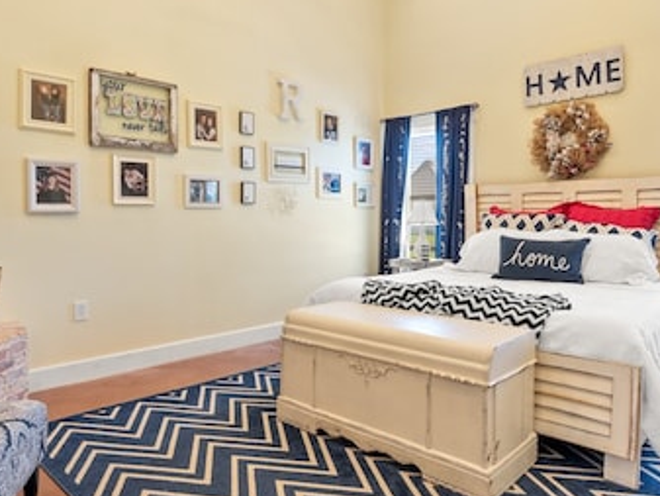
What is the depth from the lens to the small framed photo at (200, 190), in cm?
391.3
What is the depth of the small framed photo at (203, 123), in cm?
390.8
